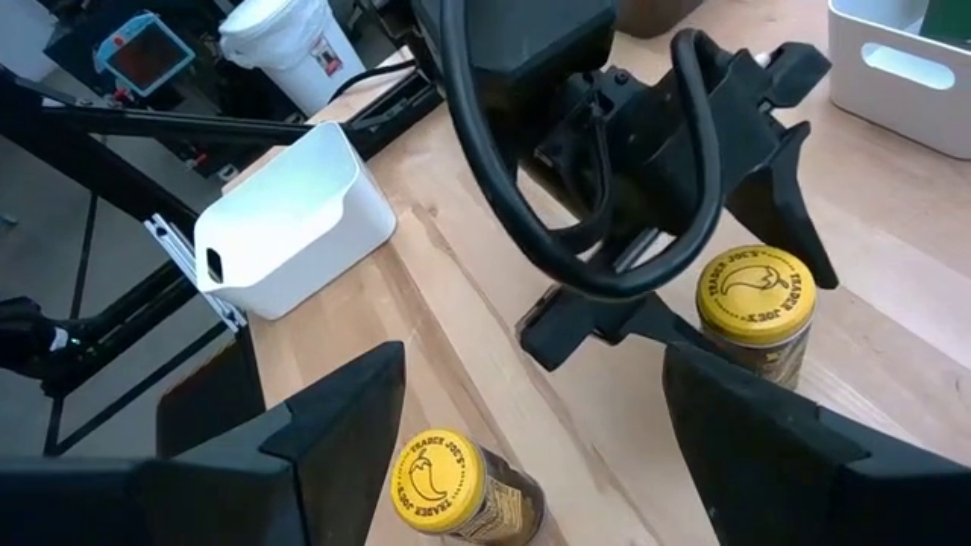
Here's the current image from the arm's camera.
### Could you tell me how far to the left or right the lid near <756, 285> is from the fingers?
Right: 0.112 m.

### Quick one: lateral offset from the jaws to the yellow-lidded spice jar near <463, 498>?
Left: 0.021 m.

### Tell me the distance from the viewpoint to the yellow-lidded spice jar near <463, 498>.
0.230 m.

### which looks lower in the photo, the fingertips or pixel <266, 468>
Pixel <266, 468>.

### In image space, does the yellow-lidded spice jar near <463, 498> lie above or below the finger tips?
Below.

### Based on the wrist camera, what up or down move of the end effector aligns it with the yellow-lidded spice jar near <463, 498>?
Down: 0.123 m.

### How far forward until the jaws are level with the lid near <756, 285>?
0.111 m.

